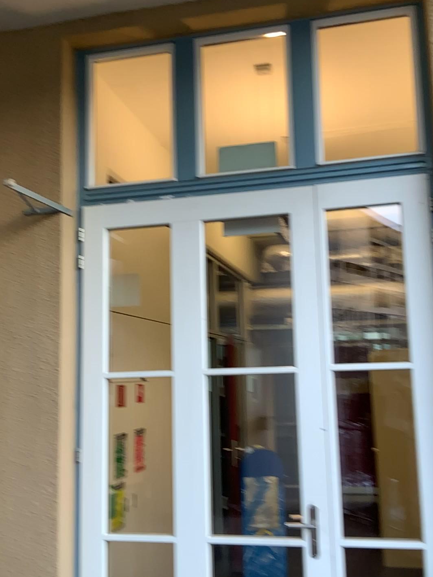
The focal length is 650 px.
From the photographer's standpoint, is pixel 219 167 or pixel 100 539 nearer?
pixel 100 539

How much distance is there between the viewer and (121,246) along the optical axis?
13.7 feet

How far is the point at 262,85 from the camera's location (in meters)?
4.24

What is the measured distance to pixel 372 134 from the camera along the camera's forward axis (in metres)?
4.71

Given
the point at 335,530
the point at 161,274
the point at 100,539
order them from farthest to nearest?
the point at 161,274
the point at 100,539
the point at 335,530

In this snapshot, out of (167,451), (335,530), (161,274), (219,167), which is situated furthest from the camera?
(167,451)

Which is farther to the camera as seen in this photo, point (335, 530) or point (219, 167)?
point (219, 167)

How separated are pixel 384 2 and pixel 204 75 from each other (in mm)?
1302

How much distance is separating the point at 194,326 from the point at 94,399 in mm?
626

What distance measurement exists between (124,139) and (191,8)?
1198 millimetres

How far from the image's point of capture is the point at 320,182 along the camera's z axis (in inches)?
124

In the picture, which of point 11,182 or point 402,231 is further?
point 11,182

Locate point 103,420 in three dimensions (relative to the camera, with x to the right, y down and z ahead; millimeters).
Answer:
(-567, 664, 3286)

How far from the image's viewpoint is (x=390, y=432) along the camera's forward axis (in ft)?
9.74

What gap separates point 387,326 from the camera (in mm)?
3046

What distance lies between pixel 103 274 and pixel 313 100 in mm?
1421

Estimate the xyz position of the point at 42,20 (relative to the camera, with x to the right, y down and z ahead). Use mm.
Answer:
(-912, -1403, 3415)

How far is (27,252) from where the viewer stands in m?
3.38

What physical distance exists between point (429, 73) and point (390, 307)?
1103 millimetres

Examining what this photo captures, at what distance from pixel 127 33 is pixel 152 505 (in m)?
3.21

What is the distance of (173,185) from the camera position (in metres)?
3.39

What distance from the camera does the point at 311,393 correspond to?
3013 millimetres

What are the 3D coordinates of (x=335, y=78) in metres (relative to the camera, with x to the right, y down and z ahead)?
(0.75, -1.31, 4.04)
